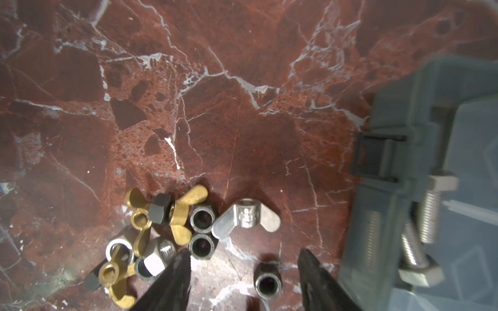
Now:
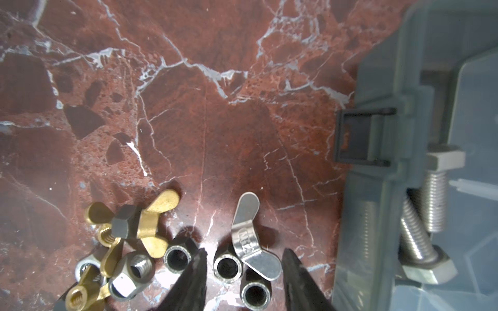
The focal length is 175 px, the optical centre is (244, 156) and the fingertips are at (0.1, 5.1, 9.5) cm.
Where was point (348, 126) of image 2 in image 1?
[365, 146]
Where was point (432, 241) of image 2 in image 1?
[425, 251]
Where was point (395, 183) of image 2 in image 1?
[401, 197]
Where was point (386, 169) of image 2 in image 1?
[395, 185]
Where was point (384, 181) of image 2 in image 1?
[392, 194]
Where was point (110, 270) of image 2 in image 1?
[141, 251]
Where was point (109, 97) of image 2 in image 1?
[153, 95]
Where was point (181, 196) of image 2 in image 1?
[208, 191]
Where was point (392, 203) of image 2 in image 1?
[398, 214]
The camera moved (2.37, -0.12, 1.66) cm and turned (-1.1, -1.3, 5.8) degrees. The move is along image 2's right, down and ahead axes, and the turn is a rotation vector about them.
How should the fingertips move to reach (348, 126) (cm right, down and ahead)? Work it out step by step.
Match in image 1: (365, 146)
Lens distortion: small
With the camera's turn undone = (365, 146) rotated by (1.1, 1.3, -5.8) degrees = (369, 130)
Parallax in x = 369 - 348 = 21 px
Pixels from centre = 369 - 244 = 125 px
Depth = (focal length × move right - pixels from centre × move ahead) / parallax = (175 × 2.37 - 125 × 1.66) / 21 = (414.75 - 207.5) / 21 = 207.25 / 21 = 9.9 cm
Right of the camera ≈ 5.9 cm
Down from the camera ≈ -1.5 cm
From the fingertips = (right, down, depth) - fingertips = (5.9, -1.5, 9.9) - (0.1, 5.1, 9.5) = (5.8, -6.6, 0.4) cm
Between the fingers? no
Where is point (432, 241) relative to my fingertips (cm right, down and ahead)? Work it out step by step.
Match in image 1: (425, 251)
Lens distortion: small, but non-square pixels can throw off triangulation
Depth by eye ≈ 11.8 cm
Right of the camera ≈ 12.7 cm
Down from the camera ≈ 5.4 cm
From the fingertips = (right, down, depth) - fingertips = (12.7, 5.4, 11.8) - (0.1, 5.1, 9.5) = (12.6, 0.3, 2.3) cm
Between the fingers? no
